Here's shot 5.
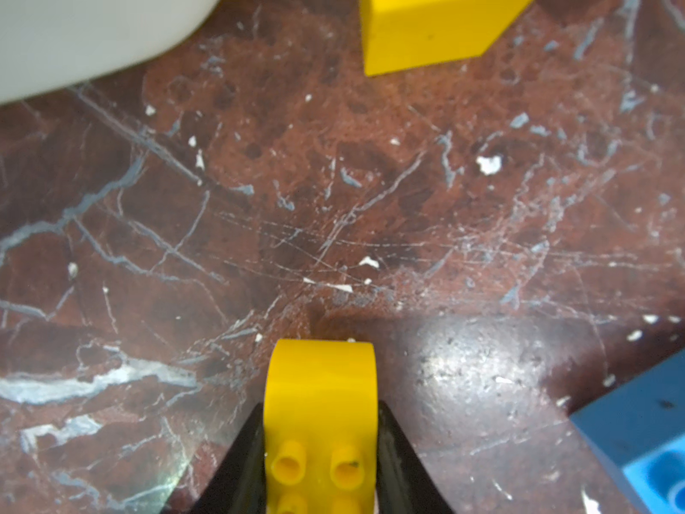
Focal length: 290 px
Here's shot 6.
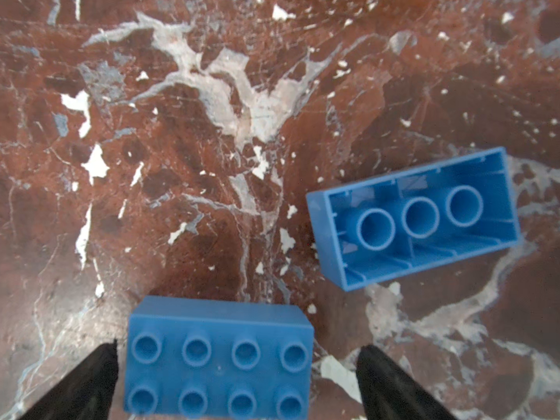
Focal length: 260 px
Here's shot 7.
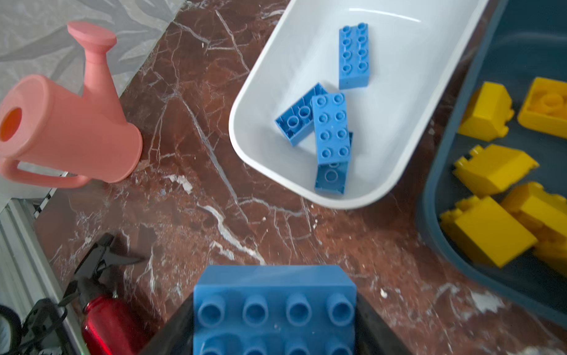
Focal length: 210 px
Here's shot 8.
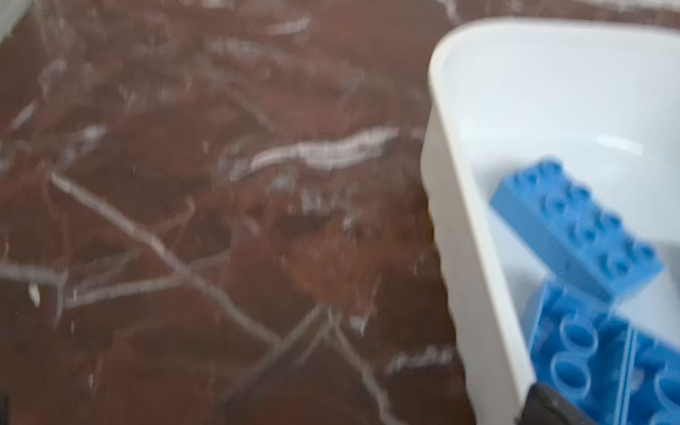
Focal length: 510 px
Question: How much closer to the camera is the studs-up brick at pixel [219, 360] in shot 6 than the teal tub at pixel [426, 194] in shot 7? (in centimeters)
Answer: 6.5

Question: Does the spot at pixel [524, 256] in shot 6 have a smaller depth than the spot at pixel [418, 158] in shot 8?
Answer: yes

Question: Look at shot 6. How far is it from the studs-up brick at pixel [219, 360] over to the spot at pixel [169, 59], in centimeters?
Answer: 10.8

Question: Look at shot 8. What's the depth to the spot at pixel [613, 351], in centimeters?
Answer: 21.6

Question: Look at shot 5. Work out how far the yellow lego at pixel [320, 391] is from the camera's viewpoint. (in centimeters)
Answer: 7.9

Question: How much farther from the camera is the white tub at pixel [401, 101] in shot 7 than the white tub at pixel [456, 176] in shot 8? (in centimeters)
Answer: 3.8

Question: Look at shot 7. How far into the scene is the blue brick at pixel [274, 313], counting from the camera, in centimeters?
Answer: 7.8

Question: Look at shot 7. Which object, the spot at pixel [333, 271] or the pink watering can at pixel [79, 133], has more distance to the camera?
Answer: pink watering can at pixel [79, 133]

